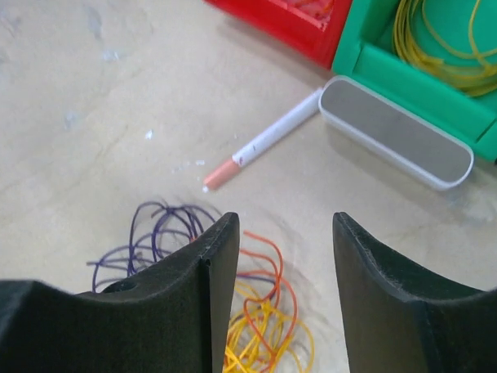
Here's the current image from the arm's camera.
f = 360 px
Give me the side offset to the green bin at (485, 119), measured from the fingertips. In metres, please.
0.117 metres right

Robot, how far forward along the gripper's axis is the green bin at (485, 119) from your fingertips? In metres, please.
Around 0.076 metres

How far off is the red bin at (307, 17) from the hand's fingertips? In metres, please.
Around 0.153 metres

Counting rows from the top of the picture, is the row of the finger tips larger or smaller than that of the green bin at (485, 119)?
Larger

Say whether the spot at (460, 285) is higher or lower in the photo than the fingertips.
Lower

